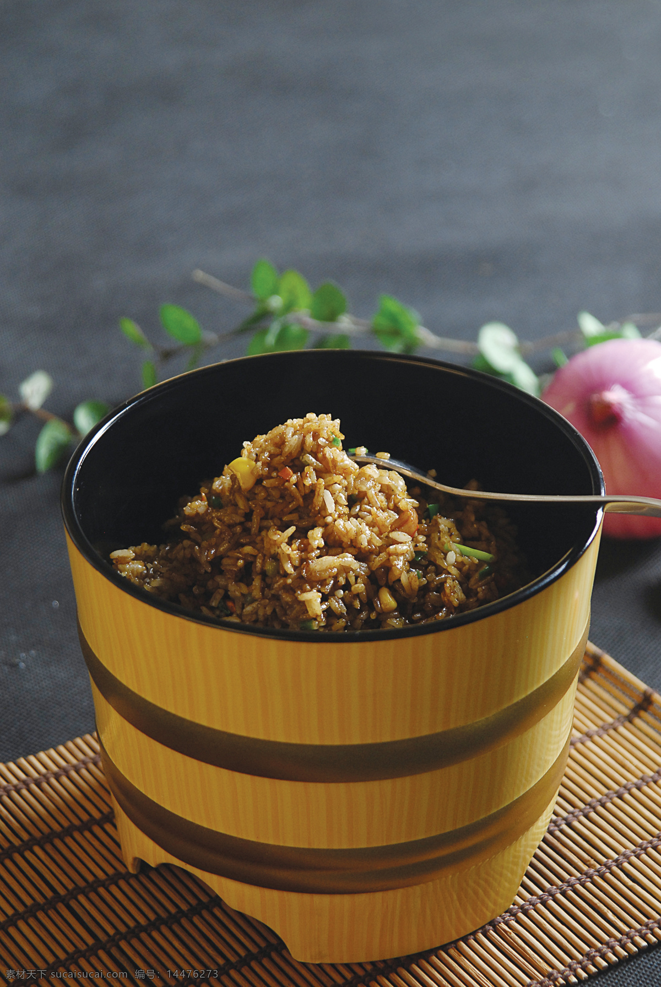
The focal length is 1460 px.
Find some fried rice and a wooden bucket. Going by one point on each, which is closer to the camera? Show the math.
Fried rice: pixel (326, 543), depth: about 45.1 cm
Wooden bucket: pixel (335, 749), depth: about 39.3 cm
Depths: 39.3 < 45.1
Closer: wooden bucket
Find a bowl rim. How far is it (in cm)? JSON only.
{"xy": [329, 637], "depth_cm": 37.4}
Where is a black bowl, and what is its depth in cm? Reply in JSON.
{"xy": [370, 418], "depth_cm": 51.2}
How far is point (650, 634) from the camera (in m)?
0.607
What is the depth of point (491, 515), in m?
0.496
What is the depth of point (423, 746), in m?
0.396
